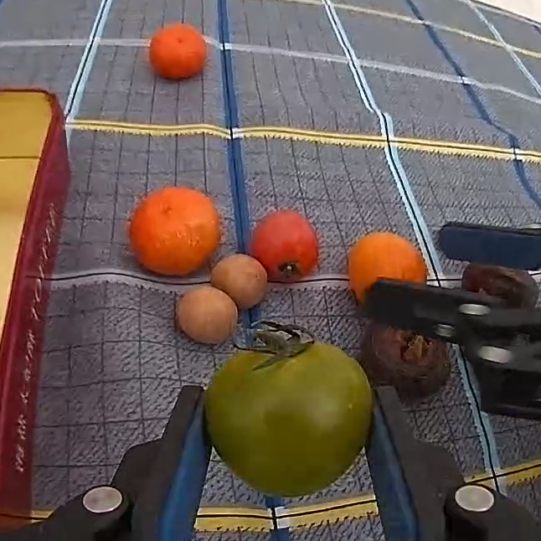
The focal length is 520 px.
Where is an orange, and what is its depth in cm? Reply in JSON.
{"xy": [174, 224], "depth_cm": 21.7}
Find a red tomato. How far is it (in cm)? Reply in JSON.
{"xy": [285, 247], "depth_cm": 23.1}
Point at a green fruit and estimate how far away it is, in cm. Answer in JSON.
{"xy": [291, 402], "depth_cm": 10.1}
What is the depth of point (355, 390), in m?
0.108
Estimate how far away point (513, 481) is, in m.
0.208
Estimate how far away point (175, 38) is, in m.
0.312
